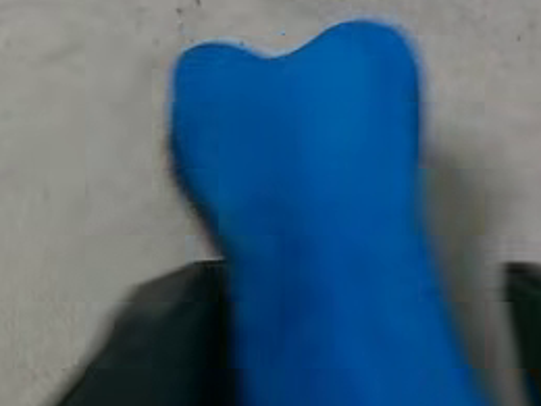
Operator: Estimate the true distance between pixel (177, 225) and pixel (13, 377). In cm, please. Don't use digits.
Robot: Three centimetres
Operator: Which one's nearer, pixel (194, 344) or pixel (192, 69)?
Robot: Pixel (194, 344)
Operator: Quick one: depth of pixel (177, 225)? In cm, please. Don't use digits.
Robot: Twelve centimetres
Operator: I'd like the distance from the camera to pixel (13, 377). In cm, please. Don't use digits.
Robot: Eleven centimetres
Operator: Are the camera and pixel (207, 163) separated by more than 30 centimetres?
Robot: No
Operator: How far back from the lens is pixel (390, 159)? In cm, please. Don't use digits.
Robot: Ten centimetres
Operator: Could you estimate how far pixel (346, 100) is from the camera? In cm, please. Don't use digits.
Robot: Eleven centimetres
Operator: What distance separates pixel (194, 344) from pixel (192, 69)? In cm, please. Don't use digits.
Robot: Five centimetres
